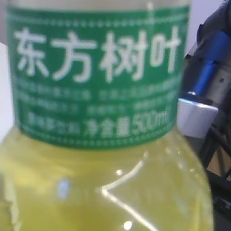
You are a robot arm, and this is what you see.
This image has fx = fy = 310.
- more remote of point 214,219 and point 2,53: Point 2,53.
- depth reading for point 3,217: 0.085 m.
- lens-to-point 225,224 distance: 0.086 m.
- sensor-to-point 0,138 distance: 0.534 m.
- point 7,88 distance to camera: 0.661 m.
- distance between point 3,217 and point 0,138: 0.481 m.
